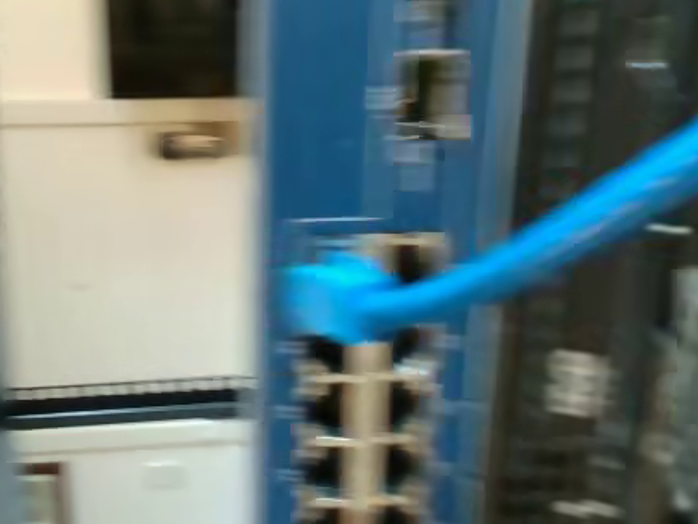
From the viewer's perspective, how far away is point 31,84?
2179 mm

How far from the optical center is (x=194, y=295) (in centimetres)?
230.2

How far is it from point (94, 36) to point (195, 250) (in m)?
0.522

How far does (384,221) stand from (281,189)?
0.022m

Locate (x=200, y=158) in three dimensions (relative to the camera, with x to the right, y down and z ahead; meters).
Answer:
(-0.337, -0.235, 2.236)

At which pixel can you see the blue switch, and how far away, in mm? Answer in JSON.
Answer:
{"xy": [334, 103], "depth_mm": 193}

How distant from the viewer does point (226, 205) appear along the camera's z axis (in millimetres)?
2262

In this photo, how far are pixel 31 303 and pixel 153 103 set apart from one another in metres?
0.548

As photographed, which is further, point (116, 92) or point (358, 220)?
point (116, 92)

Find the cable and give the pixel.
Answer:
(606, 207)

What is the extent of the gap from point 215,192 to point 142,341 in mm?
397

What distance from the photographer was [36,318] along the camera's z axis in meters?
2.284

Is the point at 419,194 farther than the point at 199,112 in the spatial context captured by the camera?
No

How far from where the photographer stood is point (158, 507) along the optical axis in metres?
2.066

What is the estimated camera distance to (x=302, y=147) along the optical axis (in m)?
0.195

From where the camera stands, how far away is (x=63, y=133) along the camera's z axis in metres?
2.204

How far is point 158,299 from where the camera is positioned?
7.538ft

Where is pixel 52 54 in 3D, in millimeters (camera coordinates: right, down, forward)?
(-651, -456, 2169)
